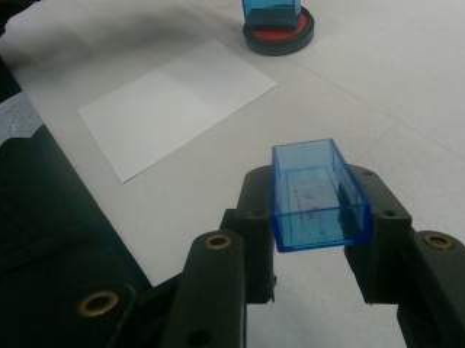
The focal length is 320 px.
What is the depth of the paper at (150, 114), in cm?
27.9
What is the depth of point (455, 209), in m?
0.193
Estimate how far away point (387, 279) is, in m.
0.078
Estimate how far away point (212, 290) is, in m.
0.057
